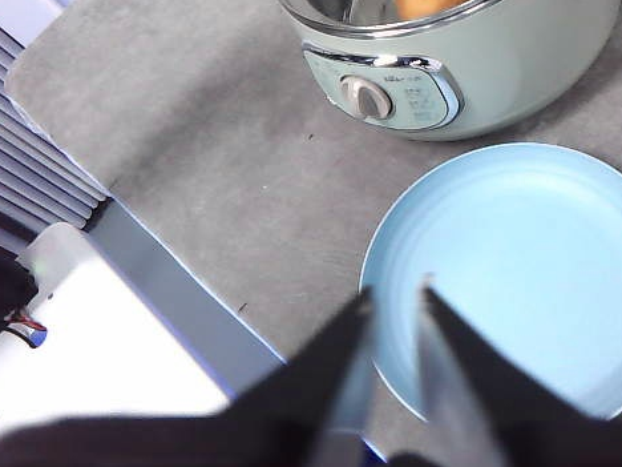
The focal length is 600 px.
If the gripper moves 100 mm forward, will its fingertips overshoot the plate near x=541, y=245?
no
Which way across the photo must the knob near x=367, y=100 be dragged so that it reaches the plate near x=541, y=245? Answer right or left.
right
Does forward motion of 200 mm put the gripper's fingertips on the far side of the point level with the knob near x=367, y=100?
no
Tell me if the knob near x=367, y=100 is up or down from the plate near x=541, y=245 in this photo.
up
